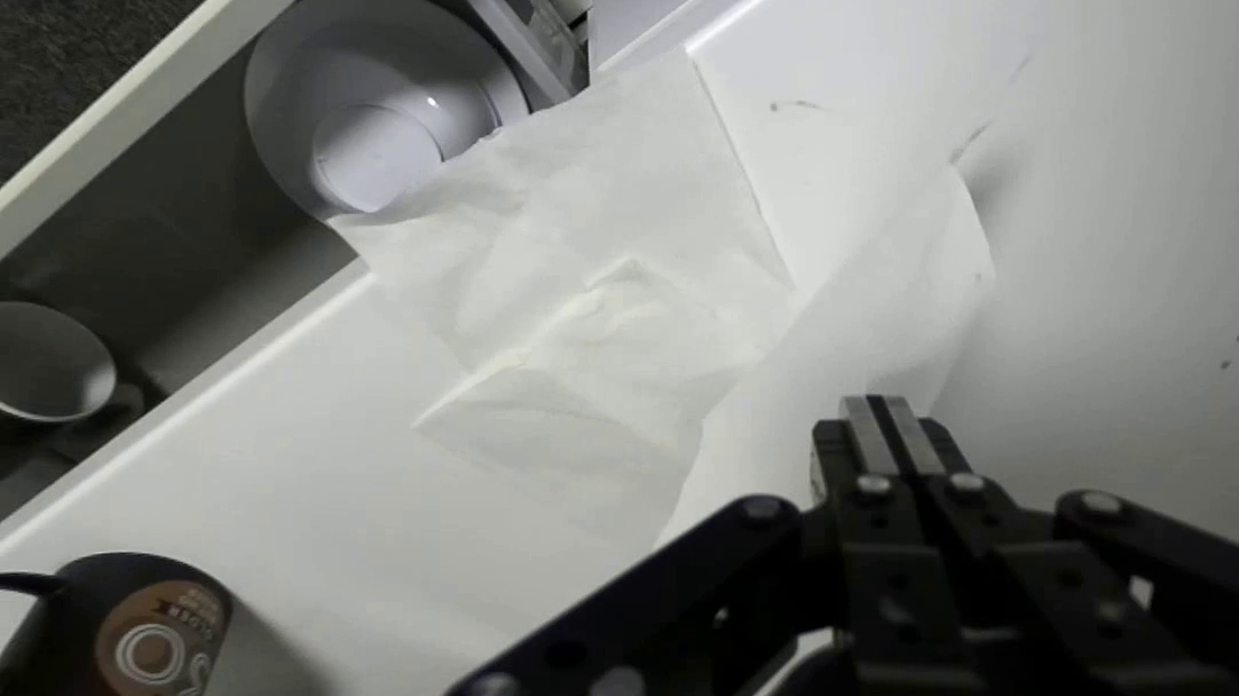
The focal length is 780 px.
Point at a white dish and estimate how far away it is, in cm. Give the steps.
Position in the image: (302, 70)
Endpoints: (260, 156), (465, 23)
Apparent size = √((465 - 260)² + (156 - 23)²) = 244 px
True size ≈ 15.1 cm
Distance from the camera = focal length × true size / apparent size = 780 × 15.1 / 244 = 48.3 cm
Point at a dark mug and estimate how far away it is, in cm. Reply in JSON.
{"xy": [109, 651], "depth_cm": 36.3}
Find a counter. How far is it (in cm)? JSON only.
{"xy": [286, 504], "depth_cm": 39.8}
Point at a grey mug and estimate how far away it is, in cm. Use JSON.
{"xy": [52, 361], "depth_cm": 51.8}
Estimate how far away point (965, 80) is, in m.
0.311
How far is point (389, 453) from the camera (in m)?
0.387
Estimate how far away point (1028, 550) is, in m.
0.103
